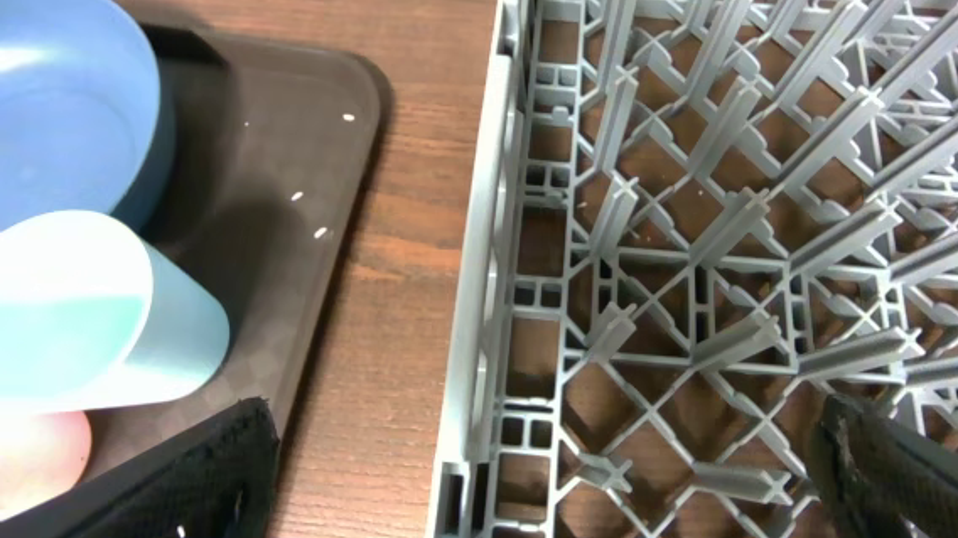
(1) Suppose the cup at 113,324 moved straight down the image without any sideways drift. Would it end up in the right half of the frame?
Solution: no
(2) To centre the brown tray at 275,102 in view, should the wrist camera pan left or right?
Solution: left
